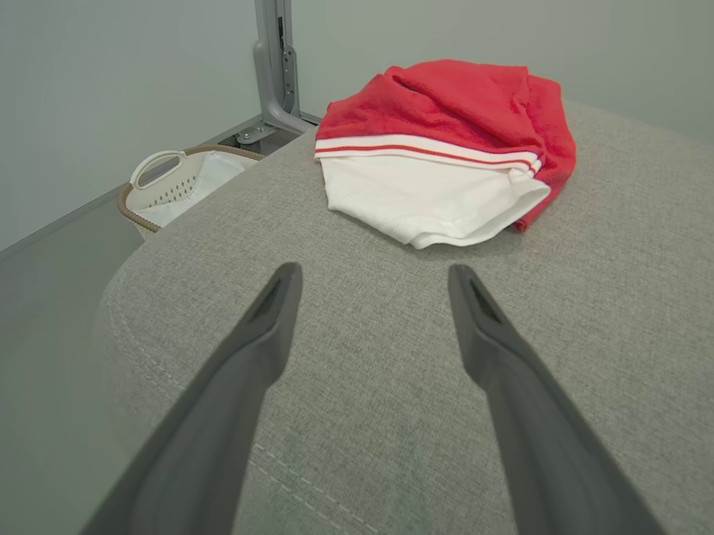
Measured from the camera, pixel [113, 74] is 59cm away.
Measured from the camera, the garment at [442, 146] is 26cm away.
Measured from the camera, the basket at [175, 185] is 67cm away.
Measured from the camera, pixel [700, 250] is 22cm away.
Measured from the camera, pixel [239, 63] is 79cm away.
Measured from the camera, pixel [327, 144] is 28cm away.
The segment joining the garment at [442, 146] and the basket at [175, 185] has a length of 58cm.
